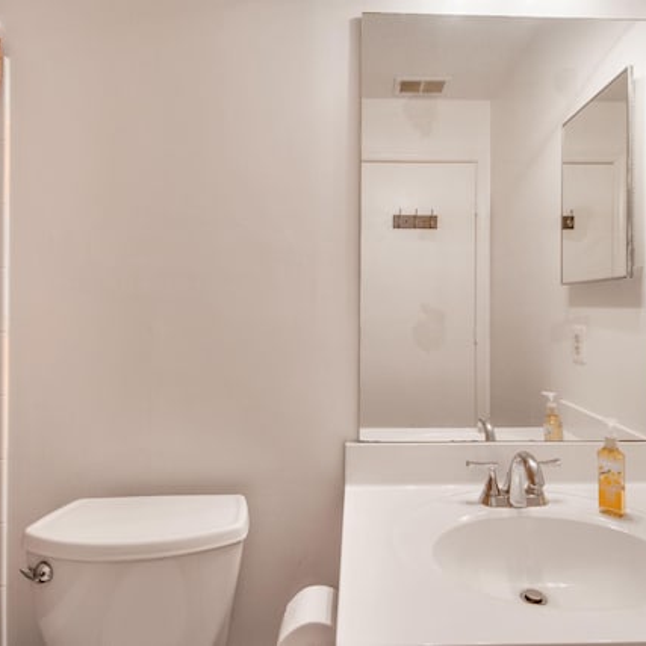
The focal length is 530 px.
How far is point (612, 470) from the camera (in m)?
1.007
